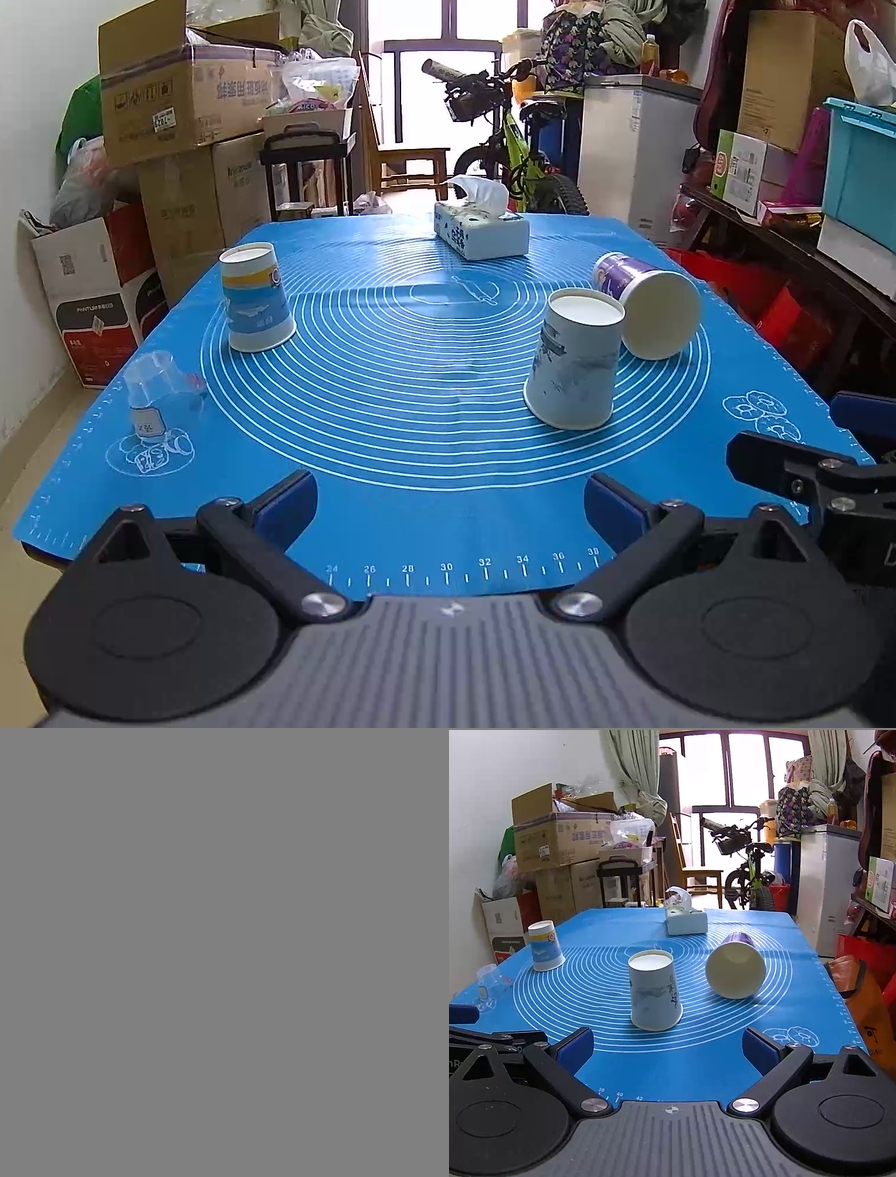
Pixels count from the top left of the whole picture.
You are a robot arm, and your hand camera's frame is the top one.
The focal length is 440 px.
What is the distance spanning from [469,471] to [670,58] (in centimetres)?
234.3

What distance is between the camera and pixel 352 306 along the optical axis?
0.438 m

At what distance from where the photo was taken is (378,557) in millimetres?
206

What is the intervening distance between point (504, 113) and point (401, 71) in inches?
68.00

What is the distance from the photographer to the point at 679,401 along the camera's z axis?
30.6 centimetres

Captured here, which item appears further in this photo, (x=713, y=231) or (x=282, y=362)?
(x=713, y=231)

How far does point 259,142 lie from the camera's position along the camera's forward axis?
0.876 m

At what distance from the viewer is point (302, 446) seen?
0.893 ft

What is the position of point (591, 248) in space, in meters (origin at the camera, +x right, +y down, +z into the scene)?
(0.208, -0.169, 0.598)

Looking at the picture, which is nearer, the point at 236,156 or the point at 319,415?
the point at 319,415

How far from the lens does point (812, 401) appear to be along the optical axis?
29.8 centimetres

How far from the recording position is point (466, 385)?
1.070 ft

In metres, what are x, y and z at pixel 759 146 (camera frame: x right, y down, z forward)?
(0.786, -0.558, 0.799)

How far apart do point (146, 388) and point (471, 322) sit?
0.933 feet

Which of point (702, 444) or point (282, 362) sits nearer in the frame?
point (702, 444)

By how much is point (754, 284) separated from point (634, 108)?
771 mm

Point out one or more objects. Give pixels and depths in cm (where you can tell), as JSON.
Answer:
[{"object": "blue-and-yellow cup", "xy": [256, 297], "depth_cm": 34.7}, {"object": "blue mat", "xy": [395, 434], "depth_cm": 28.2}, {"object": "small clear plastic cup", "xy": [157, 400]}, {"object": "white cabinet", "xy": [636, 159], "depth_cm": 132.4}, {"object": "tissue box", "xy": [482, 226], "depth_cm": 51.7}, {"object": "purple-and-white cup", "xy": [652, 302], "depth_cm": 33.0}]

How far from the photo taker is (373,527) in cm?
22.2
